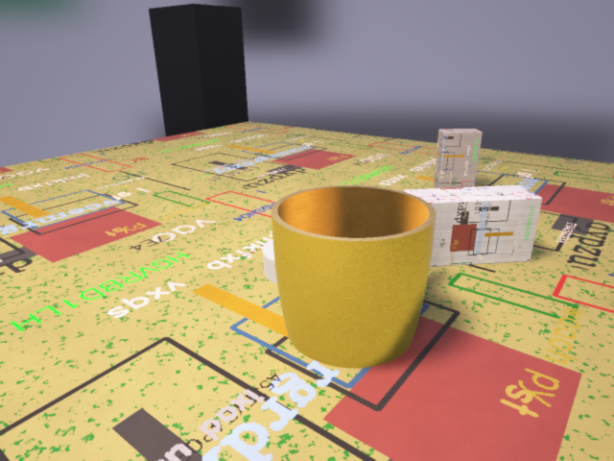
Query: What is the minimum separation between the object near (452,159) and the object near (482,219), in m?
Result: 0.154
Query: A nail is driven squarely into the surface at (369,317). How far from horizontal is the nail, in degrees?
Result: 4
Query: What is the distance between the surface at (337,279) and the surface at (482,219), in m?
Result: 0.174
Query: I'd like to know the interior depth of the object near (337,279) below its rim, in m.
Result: 0.076
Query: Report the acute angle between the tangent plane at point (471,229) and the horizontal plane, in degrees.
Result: 90
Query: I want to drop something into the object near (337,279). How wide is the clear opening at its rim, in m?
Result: 0.084
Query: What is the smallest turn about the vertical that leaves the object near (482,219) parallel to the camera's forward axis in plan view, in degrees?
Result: 85
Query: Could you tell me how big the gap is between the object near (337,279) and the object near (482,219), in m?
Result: 0.017
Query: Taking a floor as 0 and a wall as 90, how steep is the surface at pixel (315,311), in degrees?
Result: 86
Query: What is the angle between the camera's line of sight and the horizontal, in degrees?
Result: 22
